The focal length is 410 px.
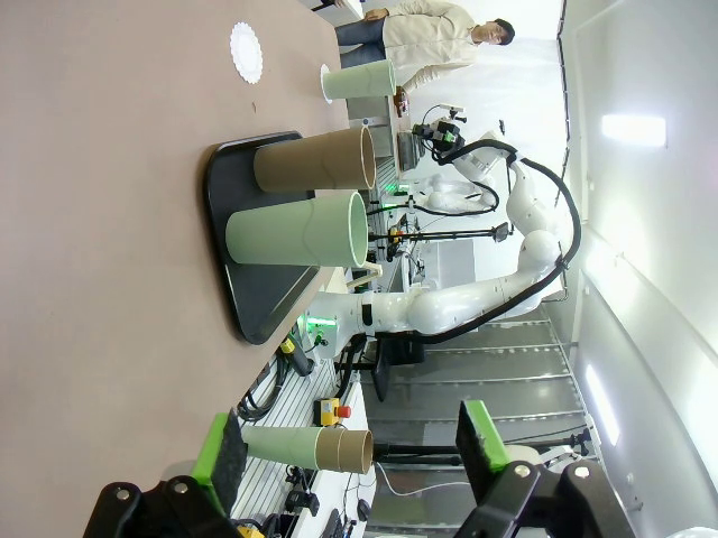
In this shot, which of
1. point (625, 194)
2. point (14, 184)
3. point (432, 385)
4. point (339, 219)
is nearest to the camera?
point (14, 184)

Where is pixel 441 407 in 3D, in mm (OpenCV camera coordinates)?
(876, 1295, 3839)

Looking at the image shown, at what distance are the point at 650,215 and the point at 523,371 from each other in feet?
7.618

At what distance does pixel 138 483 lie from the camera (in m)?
0.294

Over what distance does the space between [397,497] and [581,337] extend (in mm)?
2455

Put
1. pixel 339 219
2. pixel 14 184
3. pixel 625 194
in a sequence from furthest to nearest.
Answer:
pixel 625 194, pixel 339 219, pixel 14 184

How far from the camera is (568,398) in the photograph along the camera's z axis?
3619 millimetres

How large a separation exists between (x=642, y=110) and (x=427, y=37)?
4.948 feet

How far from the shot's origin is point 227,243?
46.2 centimetres

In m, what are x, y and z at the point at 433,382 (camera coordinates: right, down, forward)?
(0.841, 1.107, 4.109)

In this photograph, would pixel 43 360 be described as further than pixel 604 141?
No

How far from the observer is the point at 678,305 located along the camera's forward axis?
190.8 cm

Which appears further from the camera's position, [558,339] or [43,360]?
[558,339]

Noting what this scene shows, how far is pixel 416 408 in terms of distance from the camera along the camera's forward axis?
12.741 ft

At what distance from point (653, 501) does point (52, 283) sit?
3.275m

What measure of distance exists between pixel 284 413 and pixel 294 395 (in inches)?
2.21

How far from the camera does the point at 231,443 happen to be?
0.122m

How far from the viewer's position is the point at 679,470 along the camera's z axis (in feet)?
5.642

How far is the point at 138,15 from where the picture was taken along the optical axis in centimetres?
30.1

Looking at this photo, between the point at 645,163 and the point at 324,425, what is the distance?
2585mm

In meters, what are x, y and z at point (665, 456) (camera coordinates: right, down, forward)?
(2.052, 1.181, 1.912)

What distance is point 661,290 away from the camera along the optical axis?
6.957 feet

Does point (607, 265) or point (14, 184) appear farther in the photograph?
point (607, 265)
